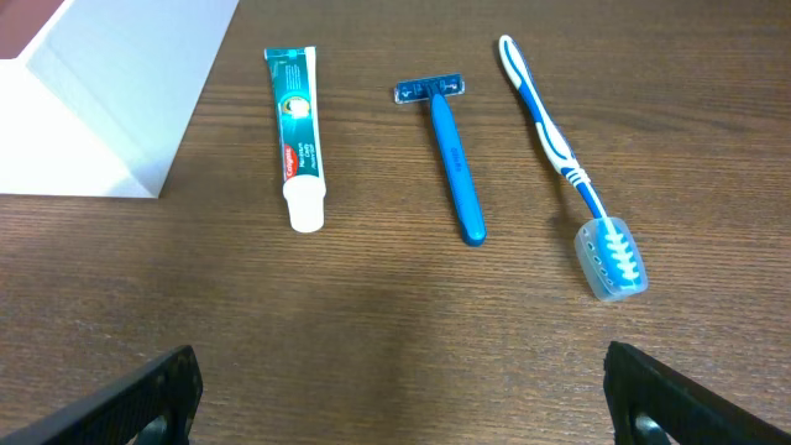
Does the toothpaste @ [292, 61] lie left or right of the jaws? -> It's left for the toothpaste.
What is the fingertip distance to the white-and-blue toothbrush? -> 0.125 m, roughly.
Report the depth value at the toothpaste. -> Approximately 0.263 m.
